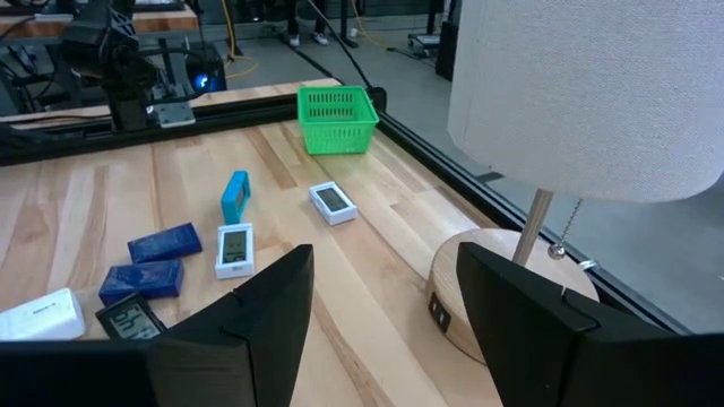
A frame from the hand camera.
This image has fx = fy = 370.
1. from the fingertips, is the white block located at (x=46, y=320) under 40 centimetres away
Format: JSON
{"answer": true}
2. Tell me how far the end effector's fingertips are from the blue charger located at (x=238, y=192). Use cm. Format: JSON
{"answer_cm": 33.9}
